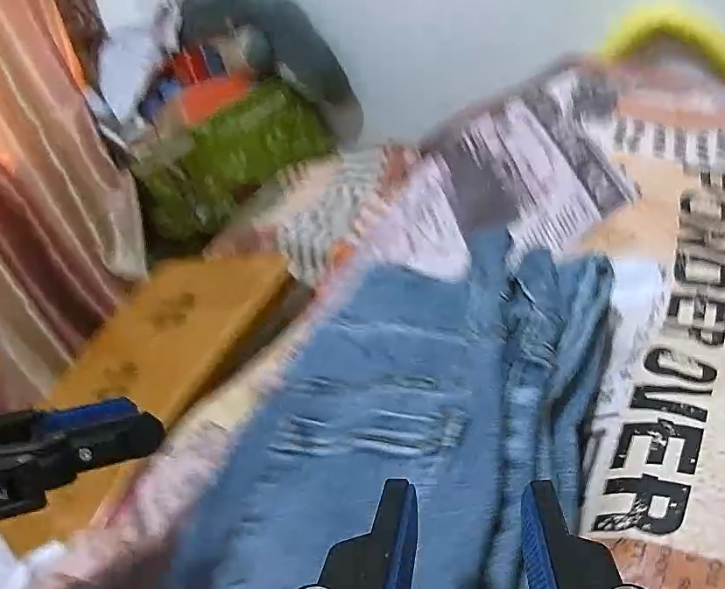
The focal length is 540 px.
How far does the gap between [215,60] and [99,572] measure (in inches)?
56.99

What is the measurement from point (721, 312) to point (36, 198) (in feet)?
5.652

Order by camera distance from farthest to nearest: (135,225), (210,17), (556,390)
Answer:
(135,225), (210,17), (556,390)

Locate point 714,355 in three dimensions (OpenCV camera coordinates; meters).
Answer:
(0.189, 0.029, 0.246)

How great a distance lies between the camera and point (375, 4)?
4.428 feet

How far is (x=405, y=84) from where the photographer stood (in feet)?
4.822

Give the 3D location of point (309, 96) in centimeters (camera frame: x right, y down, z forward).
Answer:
(-17.6, -59.7, 156.0)

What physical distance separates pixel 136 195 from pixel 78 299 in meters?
0.366

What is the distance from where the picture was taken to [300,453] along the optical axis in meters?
0.283

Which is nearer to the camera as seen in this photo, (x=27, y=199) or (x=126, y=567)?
(x=126, y=567)

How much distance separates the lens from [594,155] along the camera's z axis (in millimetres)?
414

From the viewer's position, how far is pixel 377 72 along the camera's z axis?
1.489 meters

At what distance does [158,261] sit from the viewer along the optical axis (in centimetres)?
171.1

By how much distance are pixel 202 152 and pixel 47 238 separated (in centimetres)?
57.2

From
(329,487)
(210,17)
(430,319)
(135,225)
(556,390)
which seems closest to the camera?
(556,390)

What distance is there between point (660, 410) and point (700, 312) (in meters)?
0.113

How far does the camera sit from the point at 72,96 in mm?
1524

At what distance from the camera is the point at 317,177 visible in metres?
0.982

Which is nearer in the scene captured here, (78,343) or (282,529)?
(282,529)

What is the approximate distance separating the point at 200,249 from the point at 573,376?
160.8cm

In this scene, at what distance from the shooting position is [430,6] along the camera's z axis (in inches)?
50.20

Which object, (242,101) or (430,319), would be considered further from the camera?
(242,101)

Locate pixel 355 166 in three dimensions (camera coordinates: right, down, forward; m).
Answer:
(-0.016, -0.224, 0.934)
